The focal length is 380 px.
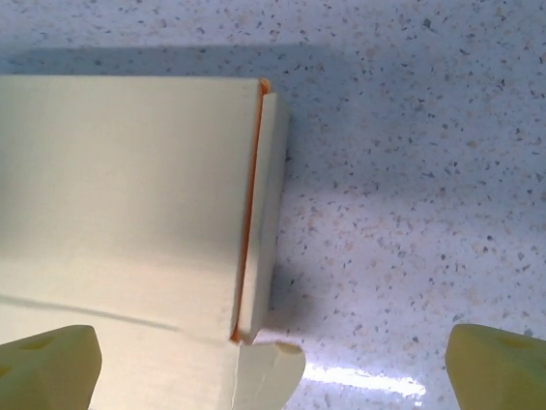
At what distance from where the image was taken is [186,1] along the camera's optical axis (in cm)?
19.6

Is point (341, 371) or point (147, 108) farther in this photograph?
point (341, 371)

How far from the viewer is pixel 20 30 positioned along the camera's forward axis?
22.1 cm

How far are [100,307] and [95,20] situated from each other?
0.518ft

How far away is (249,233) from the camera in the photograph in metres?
0.148

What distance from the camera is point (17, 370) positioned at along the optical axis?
0.220 feet

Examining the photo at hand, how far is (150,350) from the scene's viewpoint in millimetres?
153

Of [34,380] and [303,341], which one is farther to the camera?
[303,341]

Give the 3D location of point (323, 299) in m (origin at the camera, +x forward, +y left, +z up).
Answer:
(0.185, -0.024, -0.046)

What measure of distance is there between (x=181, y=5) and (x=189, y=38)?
0.061 feet

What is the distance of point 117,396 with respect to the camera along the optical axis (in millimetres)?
155

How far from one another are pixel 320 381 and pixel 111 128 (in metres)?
0.153

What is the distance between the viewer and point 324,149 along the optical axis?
18.3 cm

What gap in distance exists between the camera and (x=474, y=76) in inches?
6.58

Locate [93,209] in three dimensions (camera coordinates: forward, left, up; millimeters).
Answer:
(159, 76, -2)

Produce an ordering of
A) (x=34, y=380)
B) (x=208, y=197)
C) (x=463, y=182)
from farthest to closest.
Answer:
(x=463, y=182), (x=208, y=197), (x=34, y=380)

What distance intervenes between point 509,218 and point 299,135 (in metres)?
0.101

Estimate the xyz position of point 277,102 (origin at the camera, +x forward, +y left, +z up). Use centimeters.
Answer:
(15.1, -0.2, 4.1)

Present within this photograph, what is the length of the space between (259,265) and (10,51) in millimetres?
205

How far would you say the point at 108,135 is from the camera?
6.28 inches

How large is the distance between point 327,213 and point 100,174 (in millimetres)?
104

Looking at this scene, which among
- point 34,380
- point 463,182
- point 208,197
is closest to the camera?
point 34,380

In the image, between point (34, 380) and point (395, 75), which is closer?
point (34, 380)
